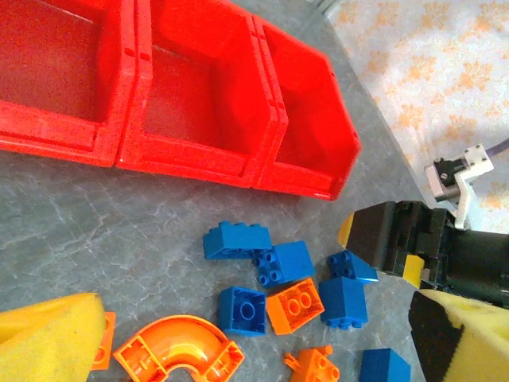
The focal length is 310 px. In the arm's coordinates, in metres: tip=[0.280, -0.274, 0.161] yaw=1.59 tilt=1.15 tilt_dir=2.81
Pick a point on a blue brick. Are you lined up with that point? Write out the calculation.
Blue brick: at (382, 364)
Where the gripper would land if it went straight down: (120, 348)
Gap right in the picture ≈ 0.241 m
Gap up in the picture ≈ 0.001 m
Picture right, in the arm's axes = (cos(yaw), sin(yaw)) = (cos(1.59), sin(1.59)) = (-0.019, 1.000)
Picture up, in the arm's axes = (-sin(yaw), cos(yaw)) = (-1.000, -0.019)
Move = gap right × picture right + gap up × picture up = 0.241 × (-0.019, 1.000) + 0.001 × (-1.000, -0.019) = (-0.006, 0.241) m
Target = tip + move = (0.280, -0.274) + (-0.006, 0.241) = (0.274, -0.033) m
Distance to move = √((-0.006)² + 0.241²) = 0.241 m
Lined up (within 0.02 m)? 0.241 ≥ 0.02, so no
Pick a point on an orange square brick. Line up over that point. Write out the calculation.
Orange square brick: at (296, 305)
Where the gripper would land if it went straight down: (120, 348)
Gap right in the picture ≈ 0.138 m
Gap up in the picture ≈ 0.041 m
Picture right, in the arm's axes = (cos(yaw), sin(yaw)) = (cos(1.59), sin(1.59)) = (-0.019, 1.000)
Picture up, in the arm's axes = (-sin(yaw), cos(yaw)) = (-1.000, -0.019)
Move = gap right × picture right + gap up × picture up = 0.138 × (-0.019, 1.000) + 0.041 × (-1.000, -0.019) = (-0.044, 0.137) m
Target = tip + move = (0.280, -0.274) + (-0.044, 0.137) = (0.236, -0.137) m
Distance to move = √((-0.044)² + 0.137²) = 0.144 m
Lined up before the move (within 0.02 m)? 0.144 ≥ 0.02, so no
